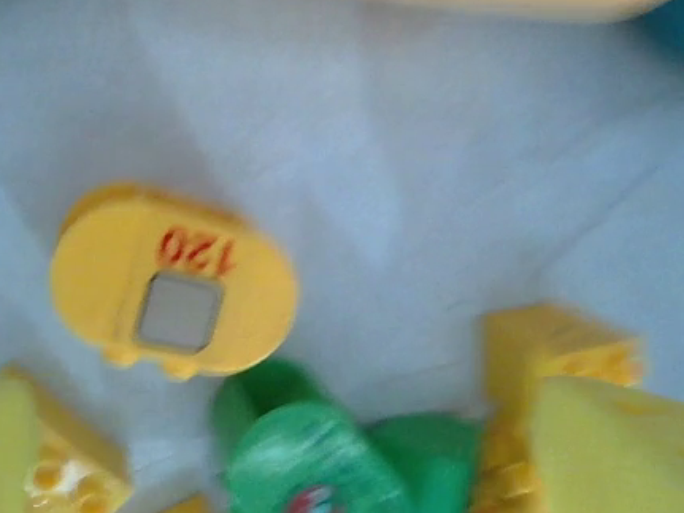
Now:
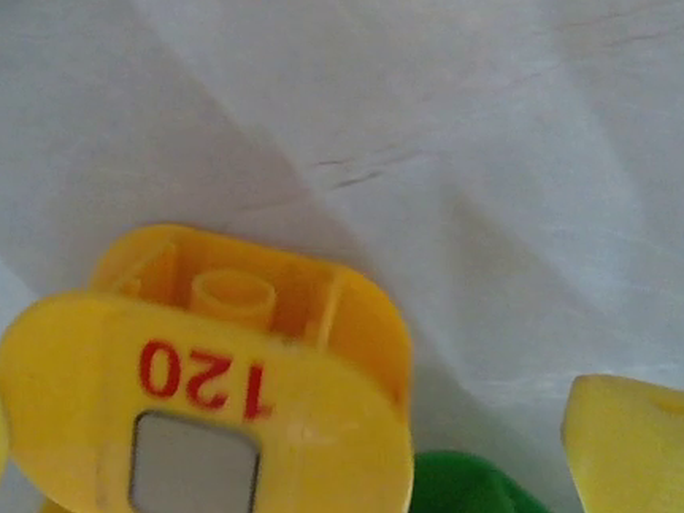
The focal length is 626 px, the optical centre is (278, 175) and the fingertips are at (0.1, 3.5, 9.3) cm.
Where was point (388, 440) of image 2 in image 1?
[286, 289]
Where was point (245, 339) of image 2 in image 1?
[225, 226]
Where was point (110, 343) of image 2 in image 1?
[145, 229]
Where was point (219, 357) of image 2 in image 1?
[210, 237]
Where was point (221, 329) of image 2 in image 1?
[212, 221]
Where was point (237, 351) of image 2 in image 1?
[220, 233]
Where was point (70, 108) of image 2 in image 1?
[79, 96]
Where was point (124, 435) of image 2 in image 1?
[141, 290]
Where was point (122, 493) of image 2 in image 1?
[131, 327]
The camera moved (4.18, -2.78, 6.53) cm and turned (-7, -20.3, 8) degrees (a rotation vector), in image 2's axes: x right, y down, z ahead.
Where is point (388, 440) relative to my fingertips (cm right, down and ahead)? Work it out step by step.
Match in image 1: (286, 289)
Lens distortion: small
Without the rotation = (286, 289) rotated by (7, 20.3, -8) degrees = (528, 198)
Shift in y = 198 − 440 = -242 px
Pixels from centre = 198 − 175 = 23 px
Depth = (focal length × move down − pixels from centre × move ahead) / shift = (626 × (-2.78) − 23 × 6.53) / (-242) = (-1740.28 − 150.19) / (-242) = -1890.47 / (-242) = 7.8 cm
Right of the camera = (x − centre x) × depth / focal length = (388 − 278) × 7.8 / 626 = 1.4 cm
Down from the camera = (y − centre y) × depth / focal length = (440 − 175) × 7.8 / 626 = 3.3 cm
Offset = (right, down, depth) − fingertips = (1.4, 3.3, 7.8) − (0.1, 3.5, 9.3) = (1.3, -0.2, -1.5) cm
Between the fingers? yes
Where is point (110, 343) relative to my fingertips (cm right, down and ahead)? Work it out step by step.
Match in image 1: (145, 229)
Lens distortion: small
Without the rotation = (145, 229) rotated by (7, 20.3, -8) degrees = (372, 154)
Shift in x = 372 − 110 = 262 px
Pixels from centre = 372 − 278 = 94 px
Depth = (focal length × move right − pixels from centre × move ahead) / shift = (626 × 4.18 − 94 × 6.53) / 262 = (2616.68 − 613.82) / 262 = 2002.86 / 262 = 7.6 cm
Right of the camera = (x − centre x) × depth / focal length = (110 − 278) × 7.6 / 626 = -2.0 cm
Down from the camera = (y − centre y) × depth / focal length = (343 − 175) × 7.6 / 626 = 2.0 cm
Offset = (right, down, depth) − fingertips = (-2.0, 2.0, 7.6) − (0.1, 3.5, 9.3) = (-2.1, -1.5, -1.7) cm
Between the fingers? no
